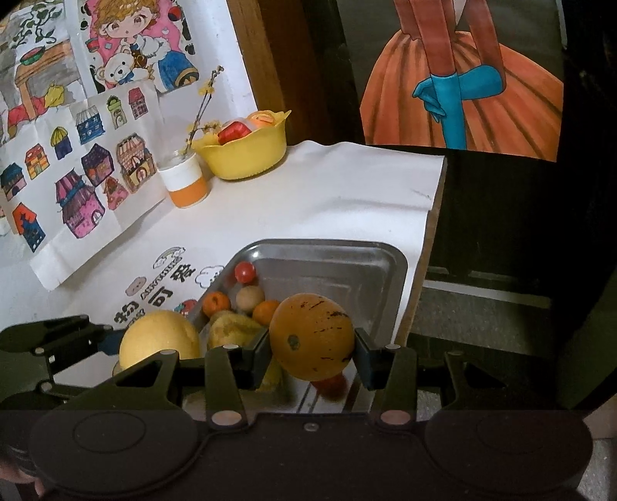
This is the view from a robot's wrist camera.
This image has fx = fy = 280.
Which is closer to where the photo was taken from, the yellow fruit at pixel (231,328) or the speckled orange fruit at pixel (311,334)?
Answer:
The speckled orange fruit is closest.
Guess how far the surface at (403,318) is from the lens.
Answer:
233 millimetres from the camera.
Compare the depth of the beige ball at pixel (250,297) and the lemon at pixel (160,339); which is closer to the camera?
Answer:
Pretty sure it's the lemon.
